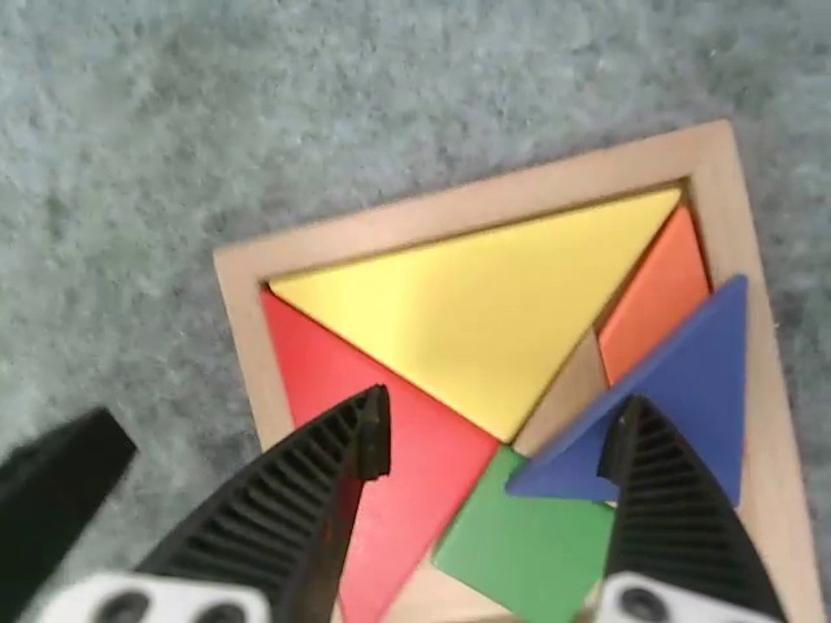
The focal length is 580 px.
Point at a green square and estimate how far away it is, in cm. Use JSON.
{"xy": [533, 545], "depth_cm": 13.9}
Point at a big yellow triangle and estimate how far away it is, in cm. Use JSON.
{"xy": [494, 304], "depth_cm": 13.5}
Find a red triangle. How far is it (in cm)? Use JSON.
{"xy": [436, 475], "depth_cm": 14.1}
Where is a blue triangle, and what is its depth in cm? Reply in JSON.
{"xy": [682, 396], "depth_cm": 12.4}
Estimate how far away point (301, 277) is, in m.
0.142
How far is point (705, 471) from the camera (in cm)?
9.6
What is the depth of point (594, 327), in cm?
13.1
